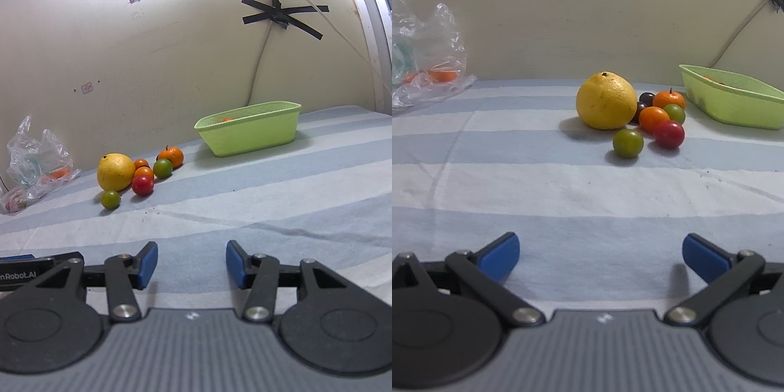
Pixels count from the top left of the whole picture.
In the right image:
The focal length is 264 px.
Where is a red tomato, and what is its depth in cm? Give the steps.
Pixel: (669, 134)
Edges: (657, 144), (681, 124)
Apparent span = √((681 − 657)² + (144 − 124)²) = 31 px
Actual span ≈ 3.1 cm
Distance = focal length × actual span / apparent span = 264 × 3.1 / 31 = 26.4 cm
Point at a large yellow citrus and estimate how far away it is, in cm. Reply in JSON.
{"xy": [606, 100], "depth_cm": 24.9}
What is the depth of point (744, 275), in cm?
7.5
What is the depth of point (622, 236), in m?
0.164
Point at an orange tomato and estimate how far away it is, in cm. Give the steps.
Pixel: (652, 118)
Edges: (639, 126), (662, 109)
Apparent span = √((662 − 639)² + (126 − 109)²) = 29 px
Actual span ≈ 3.1 cm
Distance = focal length × actual span / apparent span = 264 × 3.1 / 29 = 28.2 cm
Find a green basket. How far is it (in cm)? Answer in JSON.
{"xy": [740, 106], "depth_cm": 30.3}
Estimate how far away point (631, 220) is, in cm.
17.5
